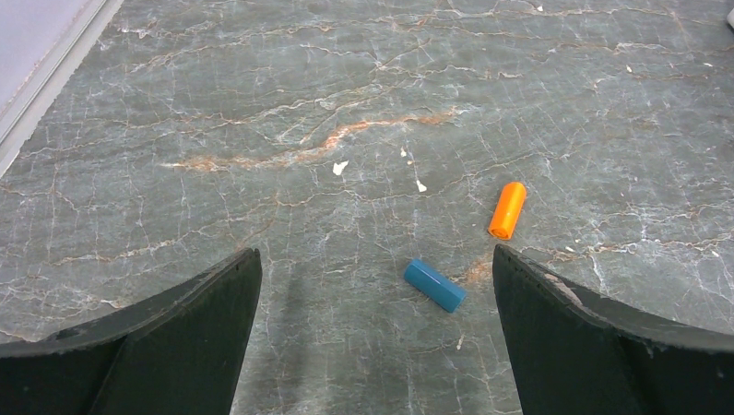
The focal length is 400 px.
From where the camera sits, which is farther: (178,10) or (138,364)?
(178,10)

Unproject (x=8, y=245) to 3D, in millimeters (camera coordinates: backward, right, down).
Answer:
(-207, -181, 19)

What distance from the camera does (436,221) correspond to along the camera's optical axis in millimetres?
213

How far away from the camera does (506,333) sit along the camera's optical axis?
0.131 m

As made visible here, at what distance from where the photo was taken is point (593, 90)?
0.842 ft

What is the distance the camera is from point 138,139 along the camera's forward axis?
23.7 centimetres

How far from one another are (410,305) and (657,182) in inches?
6.47

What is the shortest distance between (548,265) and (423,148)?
0.094 m

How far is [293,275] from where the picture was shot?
0.655ft

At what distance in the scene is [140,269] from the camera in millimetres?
201

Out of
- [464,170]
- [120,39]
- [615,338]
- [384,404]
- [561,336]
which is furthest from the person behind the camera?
[120,39]

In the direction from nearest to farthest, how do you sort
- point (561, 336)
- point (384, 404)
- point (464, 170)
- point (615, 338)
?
point (615, 338), point (561, 336), point (384, 404), point (464, 170)

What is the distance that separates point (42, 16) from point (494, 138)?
0.354 m

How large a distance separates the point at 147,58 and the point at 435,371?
262 millimetres

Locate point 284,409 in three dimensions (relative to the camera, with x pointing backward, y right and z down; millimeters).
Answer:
(-172, -35, 87)

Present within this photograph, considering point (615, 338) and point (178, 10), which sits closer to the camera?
point (615, 338)

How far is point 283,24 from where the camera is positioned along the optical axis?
284 mm

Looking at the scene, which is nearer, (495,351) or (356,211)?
(495,351)

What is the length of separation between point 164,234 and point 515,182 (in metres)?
0.193

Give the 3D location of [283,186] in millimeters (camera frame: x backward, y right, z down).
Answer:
(-223, -46, -12)

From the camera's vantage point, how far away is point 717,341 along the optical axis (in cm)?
6.1

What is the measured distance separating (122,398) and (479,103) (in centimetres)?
23.6

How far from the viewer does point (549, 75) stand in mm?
263
